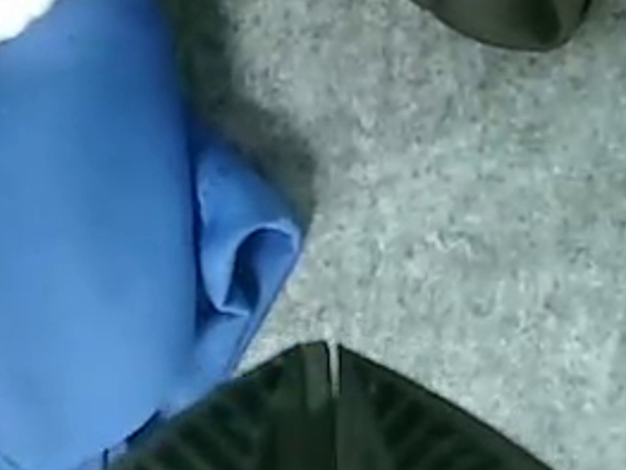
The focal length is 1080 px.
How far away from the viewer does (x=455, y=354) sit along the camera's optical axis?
0.639ft

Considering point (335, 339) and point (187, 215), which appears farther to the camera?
point (335, 339)

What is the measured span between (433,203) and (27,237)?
68 mm

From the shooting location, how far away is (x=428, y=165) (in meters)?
0.186

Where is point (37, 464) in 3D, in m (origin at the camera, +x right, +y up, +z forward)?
(-0.044, -0.037, 0.181)

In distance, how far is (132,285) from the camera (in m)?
0.170

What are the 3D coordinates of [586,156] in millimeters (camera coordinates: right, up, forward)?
(47, 13, 182)

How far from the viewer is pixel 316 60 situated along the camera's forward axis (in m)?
0.184

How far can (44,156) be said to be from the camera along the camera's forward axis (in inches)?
6.18

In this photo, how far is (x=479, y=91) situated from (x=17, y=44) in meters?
0.075

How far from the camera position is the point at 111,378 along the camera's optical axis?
0.574 ft

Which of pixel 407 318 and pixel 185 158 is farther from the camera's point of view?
pixel 407 318

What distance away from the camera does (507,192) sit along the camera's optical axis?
0.185m

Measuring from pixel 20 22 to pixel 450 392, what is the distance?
100 millimetres

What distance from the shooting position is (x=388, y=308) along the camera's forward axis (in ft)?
0.638

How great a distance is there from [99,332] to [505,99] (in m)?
0.077

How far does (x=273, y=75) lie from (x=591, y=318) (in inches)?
2.78

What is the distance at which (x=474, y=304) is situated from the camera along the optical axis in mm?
192

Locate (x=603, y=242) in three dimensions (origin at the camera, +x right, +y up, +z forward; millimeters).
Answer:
(51, -1, 185)

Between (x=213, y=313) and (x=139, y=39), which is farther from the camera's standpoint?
(x=213, y=313)
